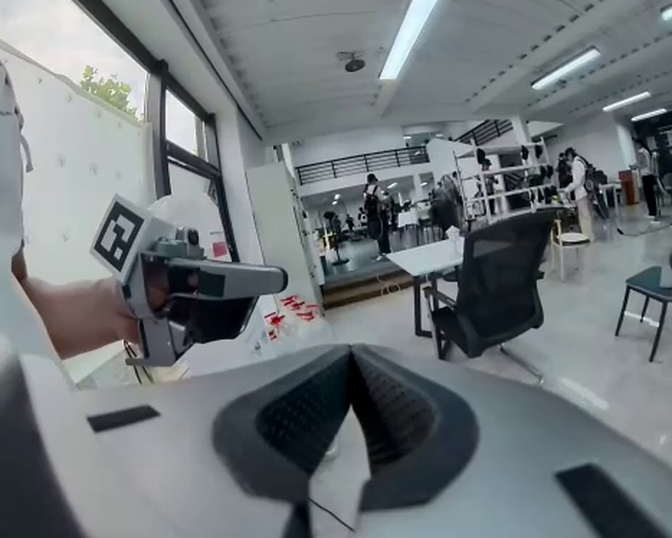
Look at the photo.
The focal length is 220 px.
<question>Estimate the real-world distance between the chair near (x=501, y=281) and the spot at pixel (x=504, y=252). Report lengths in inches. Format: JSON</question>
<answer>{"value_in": 5.8}</answer>
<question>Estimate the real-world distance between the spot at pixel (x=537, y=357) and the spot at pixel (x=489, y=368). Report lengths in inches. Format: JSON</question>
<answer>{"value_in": 13.5}</answer>
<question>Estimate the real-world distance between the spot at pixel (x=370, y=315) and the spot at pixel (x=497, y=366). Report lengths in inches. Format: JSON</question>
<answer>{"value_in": 56.8}</answer>
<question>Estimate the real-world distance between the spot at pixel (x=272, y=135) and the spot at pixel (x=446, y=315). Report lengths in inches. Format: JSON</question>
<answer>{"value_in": 136.9}</answer>
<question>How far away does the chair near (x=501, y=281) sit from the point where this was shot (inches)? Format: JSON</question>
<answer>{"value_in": 31.5}</answer>
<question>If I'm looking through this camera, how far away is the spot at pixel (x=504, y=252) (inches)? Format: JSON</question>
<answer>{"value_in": 28.6}</answer>
